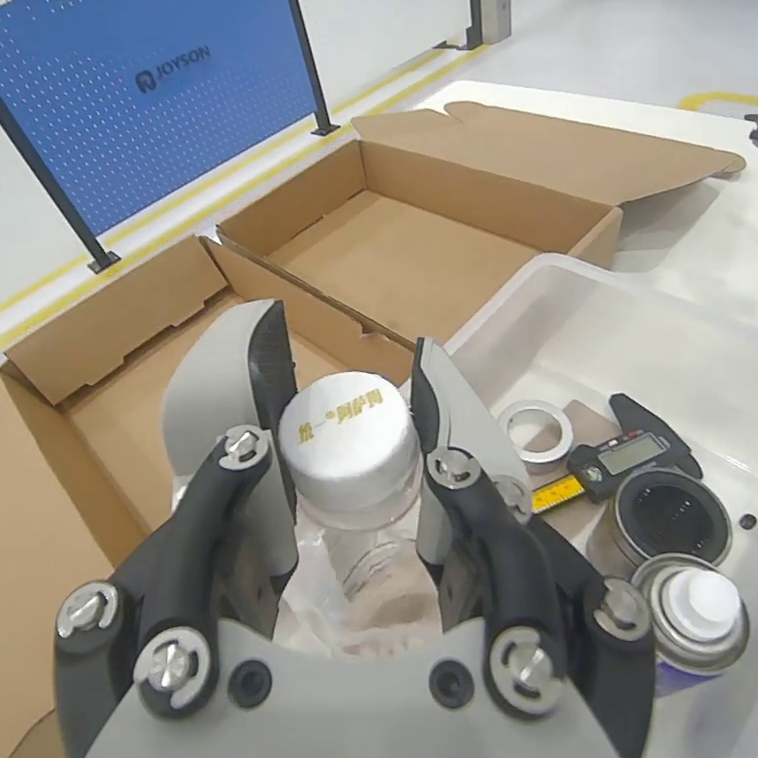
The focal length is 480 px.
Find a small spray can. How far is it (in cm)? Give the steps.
Pixel: (696, 609)
Endpoints: (680, 554), (707, 680)
Apparent size = sqrt((707 - 680)^2 + (680 - 554)^2) = 129 px
Real size: about 4.4 cm
Depth = focal length * real size / apparent size = 480 * 4.4 / 129 = 16.4 cm
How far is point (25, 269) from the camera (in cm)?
209.0
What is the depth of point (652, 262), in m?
0.431
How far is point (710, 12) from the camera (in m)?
2.747
